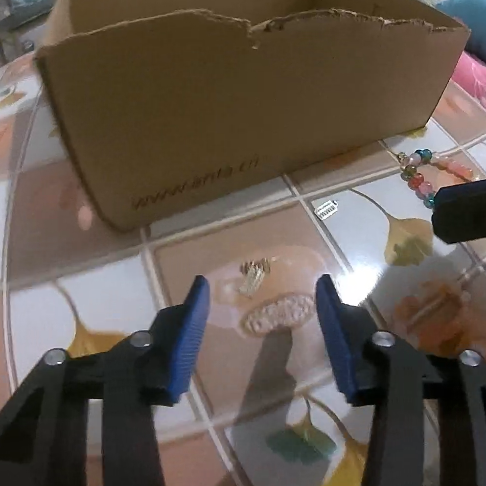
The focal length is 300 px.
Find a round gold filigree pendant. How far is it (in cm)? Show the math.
Position in the image: (255, 267)
Endpoints: (254, 294), (255, 260)
Size in pixels = √((255 - 254)² + (294 - 260)²) = 34 px
Actual size ≈ 1.9 cm
Distance from the camera = focal length × actual size / size in pixels = 300 × 1.9 / 34 = 16.8 cm
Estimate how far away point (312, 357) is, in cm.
13.2
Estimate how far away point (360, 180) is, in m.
0.209
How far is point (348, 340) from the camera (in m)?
0.078
